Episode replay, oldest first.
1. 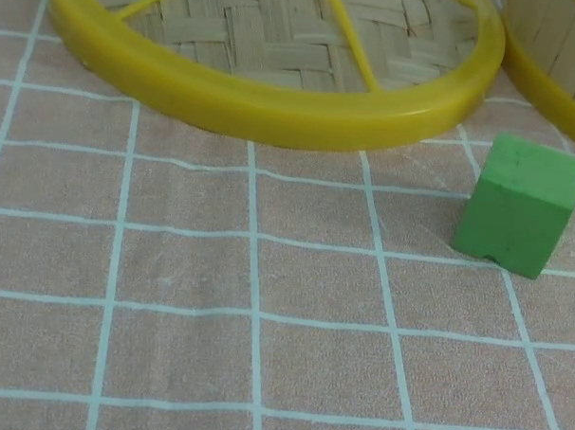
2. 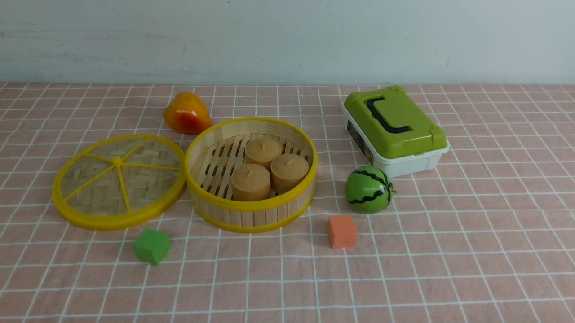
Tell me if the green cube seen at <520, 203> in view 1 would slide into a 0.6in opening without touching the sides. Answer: No.
